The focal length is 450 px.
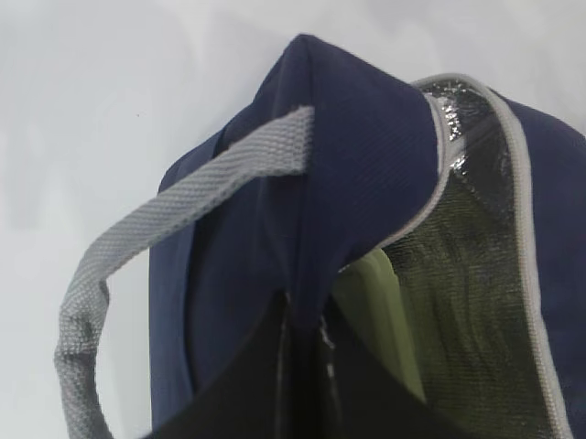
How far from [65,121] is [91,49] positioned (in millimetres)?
69

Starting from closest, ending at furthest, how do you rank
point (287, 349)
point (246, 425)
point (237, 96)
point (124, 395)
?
point (246, 425) < point (287, 349) < point (124, 395) < point (237, 96)

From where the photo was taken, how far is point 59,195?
331 millimetres

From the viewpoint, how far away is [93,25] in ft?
1.261

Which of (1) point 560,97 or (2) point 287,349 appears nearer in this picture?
(2) point 287,349

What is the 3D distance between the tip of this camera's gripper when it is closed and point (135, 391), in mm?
230

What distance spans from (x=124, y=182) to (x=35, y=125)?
3.16 inches

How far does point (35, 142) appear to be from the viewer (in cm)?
34.1

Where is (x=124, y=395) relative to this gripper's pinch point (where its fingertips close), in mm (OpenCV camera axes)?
(-114, 91, 181)

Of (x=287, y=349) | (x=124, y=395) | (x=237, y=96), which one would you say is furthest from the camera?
(x=237, y=96)

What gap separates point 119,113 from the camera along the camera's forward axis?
36.2cm

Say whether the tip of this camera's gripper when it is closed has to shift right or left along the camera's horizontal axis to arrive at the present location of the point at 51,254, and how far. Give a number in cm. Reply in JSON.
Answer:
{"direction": "left", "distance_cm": 17.1}

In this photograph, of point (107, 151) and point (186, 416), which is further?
point (107, 151)

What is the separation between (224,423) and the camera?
0.207 ft

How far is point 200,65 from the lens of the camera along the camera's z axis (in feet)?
1.281

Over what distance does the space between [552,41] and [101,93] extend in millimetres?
452

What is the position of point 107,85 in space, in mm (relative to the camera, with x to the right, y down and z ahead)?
(-150, -97, 368)

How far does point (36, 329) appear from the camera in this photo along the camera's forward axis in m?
0.301

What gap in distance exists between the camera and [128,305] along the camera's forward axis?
318 mm

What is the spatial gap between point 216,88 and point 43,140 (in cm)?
14.0

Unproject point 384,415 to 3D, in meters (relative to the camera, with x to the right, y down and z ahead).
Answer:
(0.013, 0.031, 0.066)

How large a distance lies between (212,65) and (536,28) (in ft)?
1.132

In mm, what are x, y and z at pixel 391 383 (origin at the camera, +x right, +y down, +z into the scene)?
(16, 30, 76)

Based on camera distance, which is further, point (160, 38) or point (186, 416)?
point (160, 38)

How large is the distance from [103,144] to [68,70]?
0.235ft

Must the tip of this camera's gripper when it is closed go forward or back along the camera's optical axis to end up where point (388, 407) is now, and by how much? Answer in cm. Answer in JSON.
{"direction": "back", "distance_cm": 5.2}

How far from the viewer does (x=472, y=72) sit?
447 mm
